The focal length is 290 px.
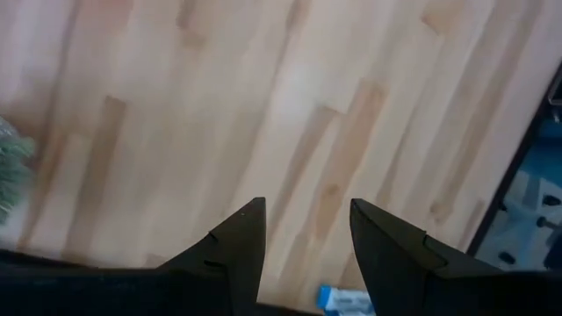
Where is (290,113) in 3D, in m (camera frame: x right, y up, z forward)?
(0.008, 0.057, 0.347)

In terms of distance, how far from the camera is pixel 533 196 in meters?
1.314

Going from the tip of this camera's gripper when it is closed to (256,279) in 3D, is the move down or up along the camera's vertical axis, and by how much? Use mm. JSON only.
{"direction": "down", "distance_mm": 17}

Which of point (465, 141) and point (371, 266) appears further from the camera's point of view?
point (465, 141)

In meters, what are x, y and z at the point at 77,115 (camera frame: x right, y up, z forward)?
(-0.221, 0.049, 0.303)

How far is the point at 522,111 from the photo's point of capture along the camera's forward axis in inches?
16.14

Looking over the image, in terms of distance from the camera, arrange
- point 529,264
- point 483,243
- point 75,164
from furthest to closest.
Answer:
point 529,264
point 483,243
point 75,164

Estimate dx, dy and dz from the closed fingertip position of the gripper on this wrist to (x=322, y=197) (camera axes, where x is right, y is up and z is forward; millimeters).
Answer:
(42, -29, 269)

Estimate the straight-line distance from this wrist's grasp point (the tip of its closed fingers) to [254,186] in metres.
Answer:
0.253

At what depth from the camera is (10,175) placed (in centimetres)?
23.4

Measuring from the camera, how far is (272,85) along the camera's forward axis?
0.335m

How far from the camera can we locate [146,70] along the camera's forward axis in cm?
30.6

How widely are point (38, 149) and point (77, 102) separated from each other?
6.7cm

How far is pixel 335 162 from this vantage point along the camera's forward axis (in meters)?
0.372

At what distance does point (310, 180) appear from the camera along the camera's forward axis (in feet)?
1.215

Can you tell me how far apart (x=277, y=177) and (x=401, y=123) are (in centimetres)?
18.0

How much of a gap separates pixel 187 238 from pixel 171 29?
24.4 centimetres

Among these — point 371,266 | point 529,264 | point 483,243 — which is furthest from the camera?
point 529,264

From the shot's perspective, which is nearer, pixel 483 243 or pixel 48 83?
pixel 48 83

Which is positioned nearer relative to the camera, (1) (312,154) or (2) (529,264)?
(1) (312,154)

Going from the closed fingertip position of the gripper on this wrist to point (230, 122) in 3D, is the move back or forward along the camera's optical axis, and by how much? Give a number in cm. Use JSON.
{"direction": "forward", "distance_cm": 22.6}

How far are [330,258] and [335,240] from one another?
2.9 cm

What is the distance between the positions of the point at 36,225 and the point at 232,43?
0.991 feet

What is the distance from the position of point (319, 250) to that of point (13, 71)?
40.2cm

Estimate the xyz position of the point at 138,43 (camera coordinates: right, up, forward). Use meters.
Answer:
(-0.154, 0.124, 0.299)

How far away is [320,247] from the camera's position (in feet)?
1.295

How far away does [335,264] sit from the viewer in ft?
1.330
